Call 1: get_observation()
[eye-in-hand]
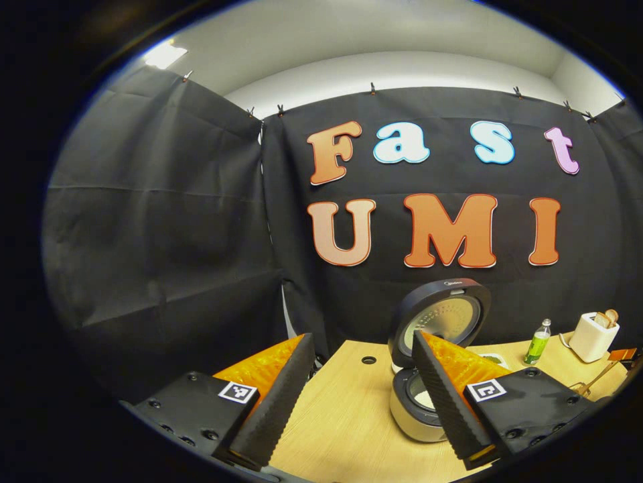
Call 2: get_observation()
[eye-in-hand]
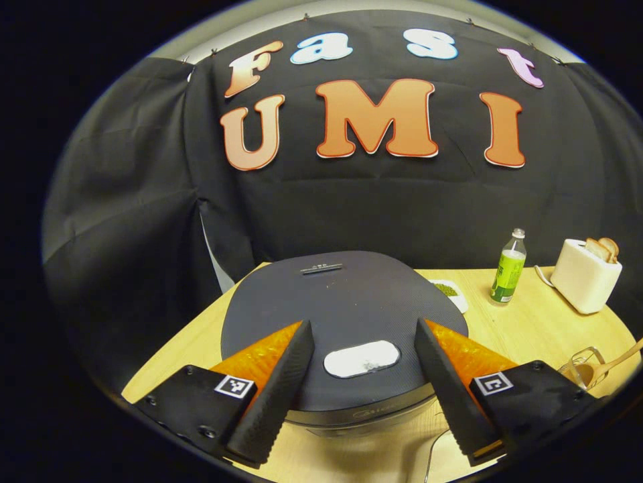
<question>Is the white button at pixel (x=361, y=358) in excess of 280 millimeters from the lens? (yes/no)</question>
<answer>No.</answer>
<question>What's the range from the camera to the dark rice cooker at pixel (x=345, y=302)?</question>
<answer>197 millimeters.</answer>
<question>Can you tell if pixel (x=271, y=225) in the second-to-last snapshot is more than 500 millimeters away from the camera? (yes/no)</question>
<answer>Yes.</answer>
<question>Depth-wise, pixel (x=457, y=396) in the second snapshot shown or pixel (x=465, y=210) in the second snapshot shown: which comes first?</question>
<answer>Pixel (x=457, y=396) in the second snapshot shown.</answer>
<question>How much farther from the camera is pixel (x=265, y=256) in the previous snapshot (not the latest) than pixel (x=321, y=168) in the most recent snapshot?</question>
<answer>395 millimeters.</answer>
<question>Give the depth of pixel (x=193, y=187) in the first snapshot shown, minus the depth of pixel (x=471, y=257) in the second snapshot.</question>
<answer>112 millimeters.</answer>
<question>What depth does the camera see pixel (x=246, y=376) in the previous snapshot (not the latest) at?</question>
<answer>85 millimeters.</answer>
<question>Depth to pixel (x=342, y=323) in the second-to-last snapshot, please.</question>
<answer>982 millimeters.</answer>
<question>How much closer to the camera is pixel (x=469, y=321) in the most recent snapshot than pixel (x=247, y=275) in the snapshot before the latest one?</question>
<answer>561 millimeters.</answer>
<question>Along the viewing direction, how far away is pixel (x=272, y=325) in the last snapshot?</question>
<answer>176 millimeters.</answer>
